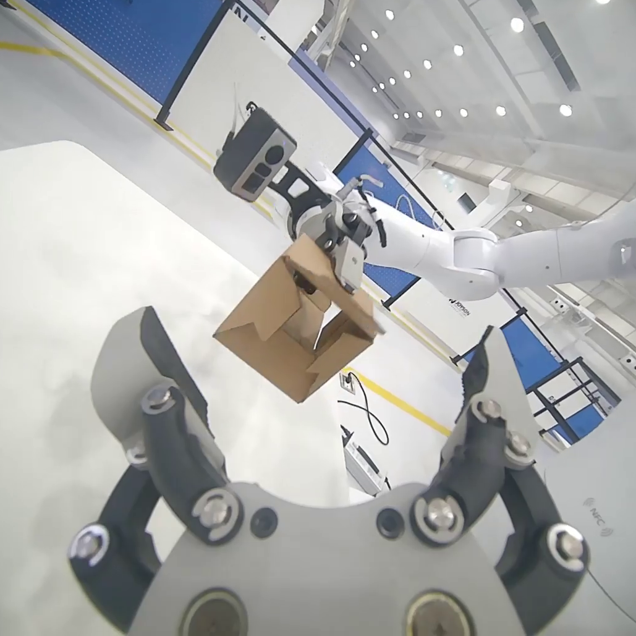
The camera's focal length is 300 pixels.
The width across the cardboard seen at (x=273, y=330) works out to 7.9 cm.
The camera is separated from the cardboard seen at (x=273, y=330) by 18.5 cm.
